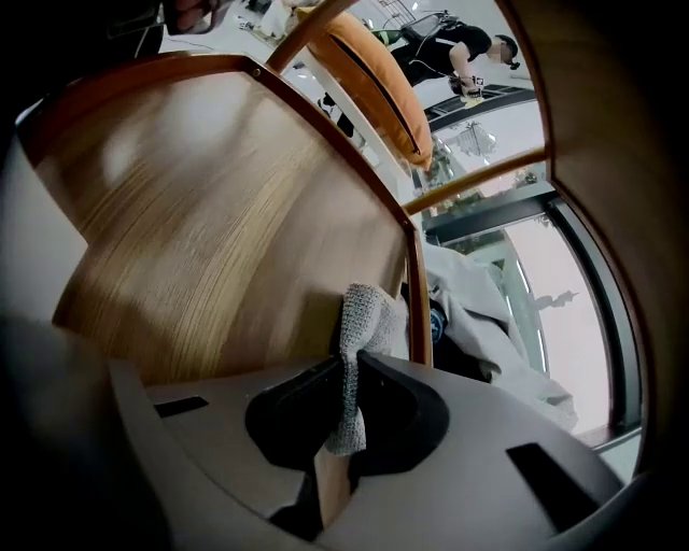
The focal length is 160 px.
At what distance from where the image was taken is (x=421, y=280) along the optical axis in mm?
180

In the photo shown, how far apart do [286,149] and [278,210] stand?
53mm

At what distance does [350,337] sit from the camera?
0.102 m

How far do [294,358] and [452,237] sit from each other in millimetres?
824

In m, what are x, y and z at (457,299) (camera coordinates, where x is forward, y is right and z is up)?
(0.325, 0.236, -0.057)

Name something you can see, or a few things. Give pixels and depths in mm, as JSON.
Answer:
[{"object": "grey knitted cloth", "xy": [361, 318], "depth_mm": 105}, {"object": "wooden shelf board", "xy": [216, 227], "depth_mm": 59}]

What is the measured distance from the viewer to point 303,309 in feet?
0.293

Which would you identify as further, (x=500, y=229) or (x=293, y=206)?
(x=500, y=229)

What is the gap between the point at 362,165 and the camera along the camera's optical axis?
149 mm

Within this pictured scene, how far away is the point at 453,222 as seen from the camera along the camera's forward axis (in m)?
0.624

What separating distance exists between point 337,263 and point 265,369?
0.079 metres

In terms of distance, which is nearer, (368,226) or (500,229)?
(368,226)

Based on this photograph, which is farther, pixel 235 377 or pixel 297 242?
pixel 297 242

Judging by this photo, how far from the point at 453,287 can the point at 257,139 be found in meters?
0.401

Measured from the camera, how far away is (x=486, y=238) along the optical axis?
2.114 feet

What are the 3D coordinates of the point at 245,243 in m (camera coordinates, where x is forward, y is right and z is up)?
(0.069, -0.050, 0.015)

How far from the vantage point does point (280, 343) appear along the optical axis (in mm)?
76

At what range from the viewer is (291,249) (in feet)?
0.293
